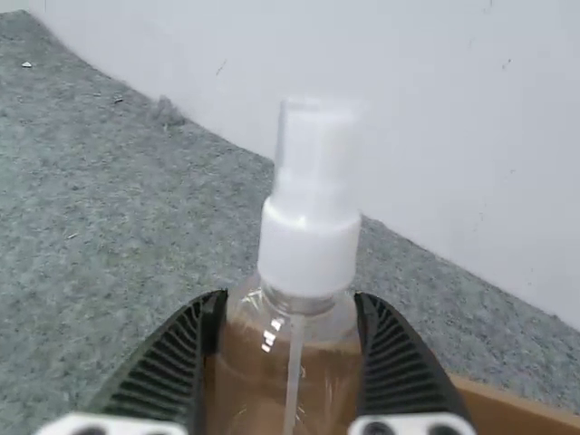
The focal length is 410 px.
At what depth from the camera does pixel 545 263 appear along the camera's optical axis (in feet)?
0.95

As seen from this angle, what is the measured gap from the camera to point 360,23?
0.28 metres

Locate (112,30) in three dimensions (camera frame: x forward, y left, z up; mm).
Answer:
(406, 170, 181)

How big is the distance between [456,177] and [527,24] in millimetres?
107

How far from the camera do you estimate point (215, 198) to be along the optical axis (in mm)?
322

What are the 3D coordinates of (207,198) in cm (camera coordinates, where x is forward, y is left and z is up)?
(32.0, 6.1, 1.3)

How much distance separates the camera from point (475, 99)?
263 mm

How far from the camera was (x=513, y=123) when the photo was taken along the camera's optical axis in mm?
258

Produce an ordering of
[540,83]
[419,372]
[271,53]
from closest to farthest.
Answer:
[419,372]
[540,83]
[271,53]

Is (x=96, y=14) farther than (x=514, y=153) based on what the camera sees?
Yes

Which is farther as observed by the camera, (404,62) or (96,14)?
(96,14)

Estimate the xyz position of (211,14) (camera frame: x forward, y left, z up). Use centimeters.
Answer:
(33.6, 6.1, 16.4)

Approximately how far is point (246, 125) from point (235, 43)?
0.07 metres

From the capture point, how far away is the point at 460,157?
0.949ft

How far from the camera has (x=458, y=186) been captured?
0.990 ft

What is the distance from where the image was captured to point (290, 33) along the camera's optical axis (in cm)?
31.1

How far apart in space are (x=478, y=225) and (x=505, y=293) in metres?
0.06

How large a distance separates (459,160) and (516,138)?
40 millimetres

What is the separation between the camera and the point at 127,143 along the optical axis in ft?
1.14

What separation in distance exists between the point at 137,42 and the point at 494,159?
1.090 ft

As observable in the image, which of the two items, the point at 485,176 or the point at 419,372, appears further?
the point at 485,176

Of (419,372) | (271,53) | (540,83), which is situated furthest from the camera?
(271,53)

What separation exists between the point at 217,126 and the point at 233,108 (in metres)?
0.03
